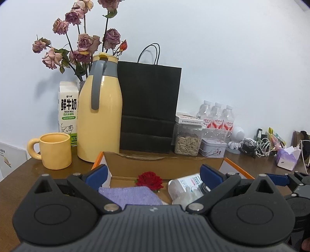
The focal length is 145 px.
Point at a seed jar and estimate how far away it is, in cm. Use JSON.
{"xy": [187, 141], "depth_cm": 54.0}
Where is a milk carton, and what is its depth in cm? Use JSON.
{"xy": [69, 114], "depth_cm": 43.9}
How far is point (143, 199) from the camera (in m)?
0.22
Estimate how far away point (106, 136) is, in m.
0.39
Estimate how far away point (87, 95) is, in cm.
34.9
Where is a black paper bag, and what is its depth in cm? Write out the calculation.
Position in the image: (147, 108)
Edge pixels: (142, 151), (150, 64)
Apparent span = sqrt((150 - 142)^2 + (151 - 64)^2) = 87 px
Physical span ≈ 32.6 cm
Depth = focal length * physical span / apparent span = 145 * 32.6 / 87 = 54.3 cm
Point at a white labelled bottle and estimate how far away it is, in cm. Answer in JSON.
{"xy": [186, 183], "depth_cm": 26.2}
